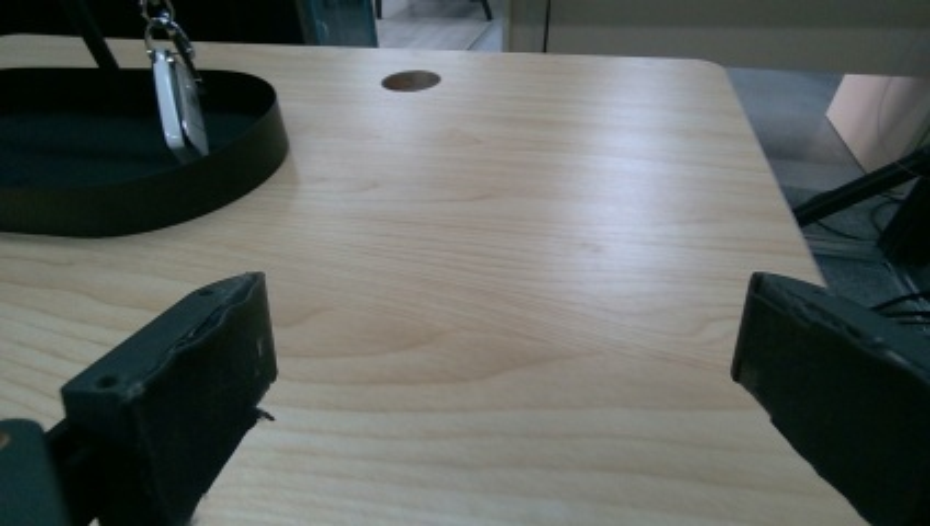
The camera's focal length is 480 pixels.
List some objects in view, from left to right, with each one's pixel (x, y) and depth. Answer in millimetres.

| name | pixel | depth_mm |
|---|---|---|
| black oval tray | [84, 152] | 314 |
| silver metal keychain | [178, 84] | 266 |

